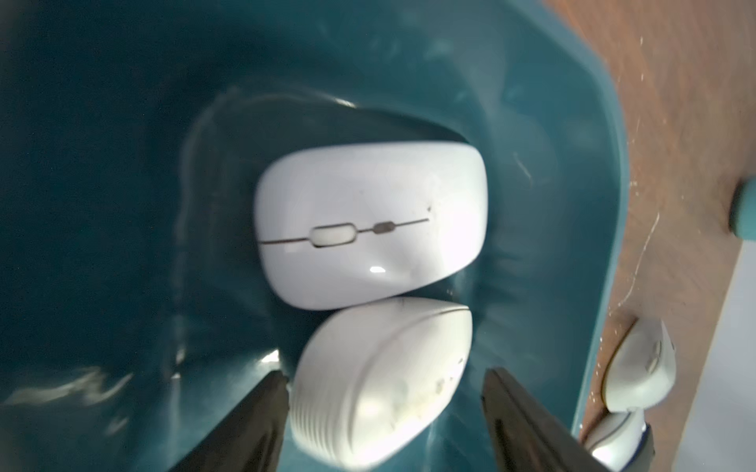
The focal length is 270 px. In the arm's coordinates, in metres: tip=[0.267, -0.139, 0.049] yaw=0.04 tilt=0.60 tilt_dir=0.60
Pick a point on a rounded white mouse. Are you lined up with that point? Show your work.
Rounded white mouse: at (380, 379)
Where the gripper would land if lowered vertically: (380, 382)
Gap right in the image ≈ -0.003 m
Gap up in the image ≈ 0.005 m
Image right, in the arm's axes = (cos(yaw), sin(yaw)) = (cos(0.04), sin(0.04)) = (0.999, 0.040)
Image up, in the arm's axes = (-sin(yaw), cos(yaw)) = (-0.040, 0.999)
Move = gap right · image right + gap up · image up = -0.003 · (0.999, 0.040) + 0.005 · (-0.040, 0.999) = (-0.003, 0.005) m
Target = tip + move = (0.267, -0.139) + (-0.003, 0.005) = (0.264, -0.134) m
Length of the move = √((-0.003)² + 0.005²) = 0.006 m
Lined up (within 0.02 m)? 0.006 < 0.02, so yes
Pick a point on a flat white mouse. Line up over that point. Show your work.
Flat white mouse: at (368, 225)
Where the gripper would land if lowered vertically: (380, 382)
Gap right in the image ≈ -0.001 m
Gap up in the image ≈ 0.052 m
Image right, in the arm's axes = (cos(yaw), sin(yaw)) = (cos(0.04), sin(0.04)) = (0.999, 0.040)
Image up, in the arm's axes = (-sin(yaw), cos(yaw)) = (-0.040, 0.999)
Move = gap right · image right + gap up · image up = -0.001 · (0.999, 0.040) + 0.052 · (-0.040, 0.999) = (-0.003, 0.052) m
Target = tip + move = (0.267, -0.139) + (-0.003, 0.052) = (0.264, -0.087) m
Length of the move = √((-0.003)² + 0.052²) = 0.052 m
Lined up before moving (within 0.02 m)? 0.052 ≥ 0.02, so no
